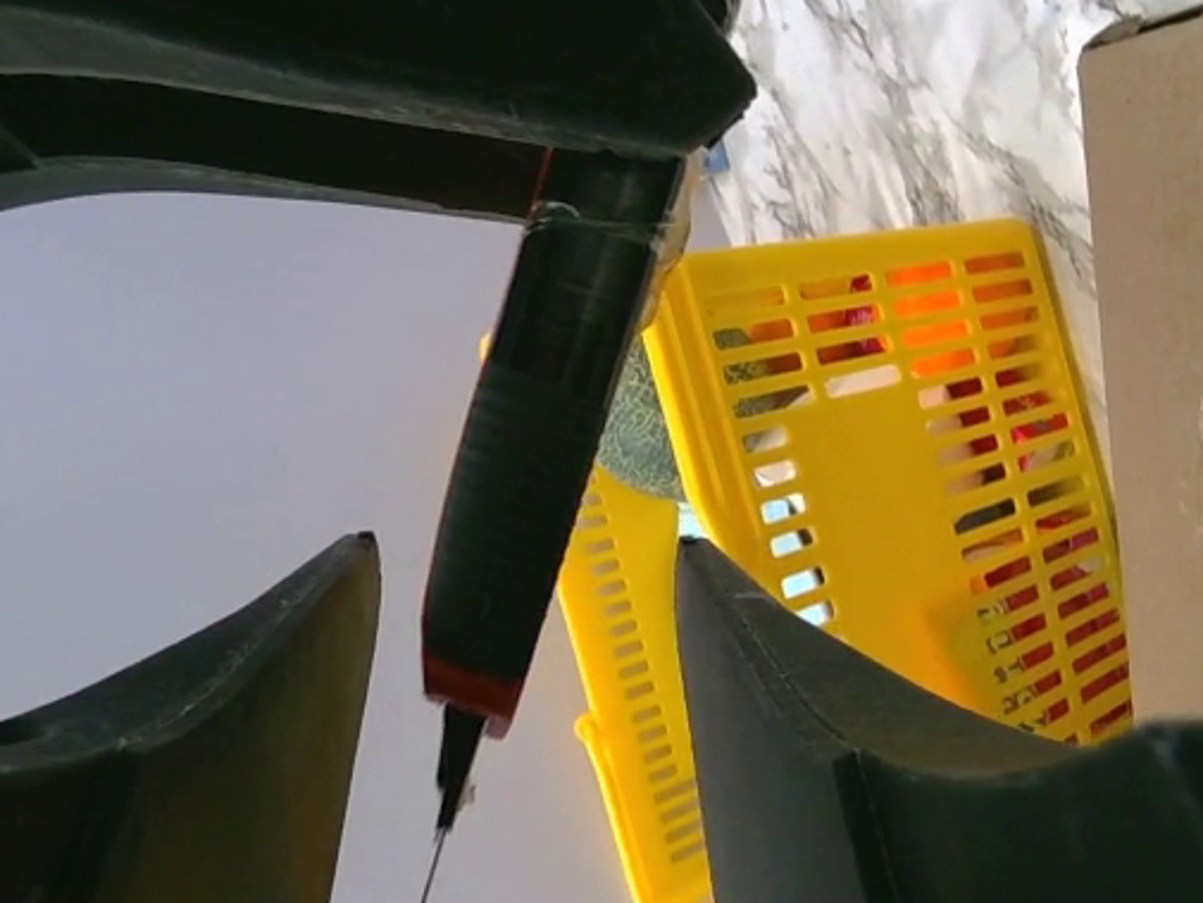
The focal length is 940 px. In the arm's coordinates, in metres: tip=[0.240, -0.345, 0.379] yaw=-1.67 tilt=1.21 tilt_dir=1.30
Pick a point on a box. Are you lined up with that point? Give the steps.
Box: at (1201, 101)
Where the gripper would land if it went straight down: right of the picture
Error right in the picture ≈ -0.045 m
Error up in the picture ≈ 0.032 m
Picture right, in the arm's axes = (cos(yaw), sin(yaw)) = (cos(-1.67), sin(-1.67)) = (-0.099, -0.995)
Picture up, in the arm's axes = (-sin(yaw), cos(yaw)) = (0.995, -0.099)
Move = error right × picture right + error up × picture up = -0.045 × (-0.099, -0.995) + 0.032 × (0.995, -0.099) = (0.036, 0.042) m
Target = tip + move = (0.240, -0.345) + (0.036, 0.042) = (0.276, -0.303) m
Distance to move = √(0.036² + 0.042²) = 0.055 m
Lined up (within 0.02 m)? 0.055 ≥ 0.02, so no
